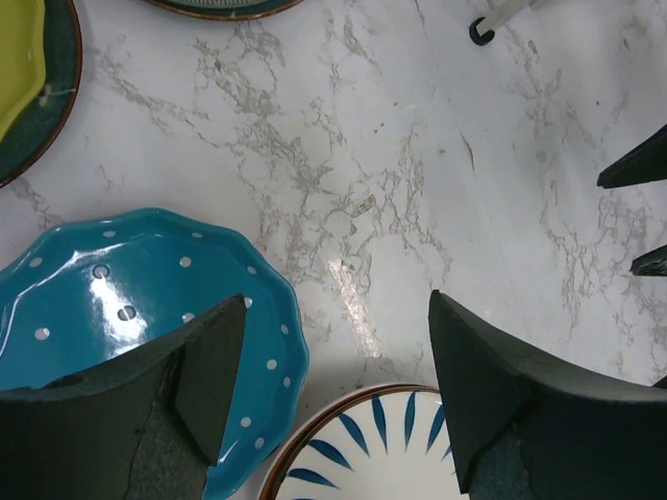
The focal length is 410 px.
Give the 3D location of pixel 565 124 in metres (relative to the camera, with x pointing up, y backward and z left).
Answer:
(0.128, -0.407, -0.227)

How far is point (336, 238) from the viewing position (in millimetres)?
329

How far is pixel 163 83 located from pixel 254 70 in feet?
0.221

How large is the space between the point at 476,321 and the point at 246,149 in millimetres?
243

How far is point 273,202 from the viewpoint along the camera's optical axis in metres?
0.314

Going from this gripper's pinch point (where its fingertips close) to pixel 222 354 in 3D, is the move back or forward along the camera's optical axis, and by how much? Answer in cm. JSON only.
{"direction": "back", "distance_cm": 2.9}

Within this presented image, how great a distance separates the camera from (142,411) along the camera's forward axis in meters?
0.073

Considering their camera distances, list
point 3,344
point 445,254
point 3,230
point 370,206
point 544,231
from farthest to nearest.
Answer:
point 544,231 > point 445,254 > point 370,206 > point 3,230 > point 3,344

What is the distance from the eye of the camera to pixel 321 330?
1.066 feet

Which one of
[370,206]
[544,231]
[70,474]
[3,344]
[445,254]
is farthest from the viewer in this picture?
[544,231]

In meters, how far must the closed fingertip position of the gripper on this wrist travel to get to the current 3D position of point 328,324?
0.182

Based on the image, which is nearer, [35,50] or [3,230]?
[35,50]

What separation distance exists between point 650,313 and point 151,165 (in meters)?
0.517

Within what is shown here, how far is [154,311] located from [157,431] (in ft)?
0.648

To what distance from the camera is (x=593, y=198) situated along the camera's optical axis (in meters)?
0.418

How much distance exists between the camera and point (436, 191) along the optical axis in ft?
1.177

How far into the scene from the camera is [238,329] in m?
0.139

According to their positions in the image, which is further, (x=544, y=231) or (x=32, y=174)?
(x=544, y=231)

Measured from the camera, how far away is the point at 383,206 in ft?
1.124

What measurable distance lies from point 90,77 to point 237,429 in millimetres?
261

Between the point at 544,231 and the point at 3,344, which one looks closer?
the point at 3,344

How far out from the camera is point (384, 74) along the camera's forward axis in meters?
0.344

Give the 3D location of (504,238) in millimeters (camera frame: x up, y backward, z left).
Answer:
(13, -382, -155)

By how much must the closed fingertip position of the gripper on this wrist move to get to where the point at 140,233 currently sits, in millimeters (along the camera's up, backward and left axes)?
(29, -99, 120)

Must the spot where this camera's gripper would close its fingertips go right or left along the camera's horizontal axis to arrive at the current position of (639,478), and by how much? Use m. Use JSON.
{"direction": "right", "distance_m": 0.038}

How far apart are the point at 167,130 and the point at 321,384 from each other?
0.224 meters

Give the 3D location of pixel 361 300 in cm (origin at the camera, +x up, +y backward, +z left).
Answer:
(-4.0, -33.6, -1.8)
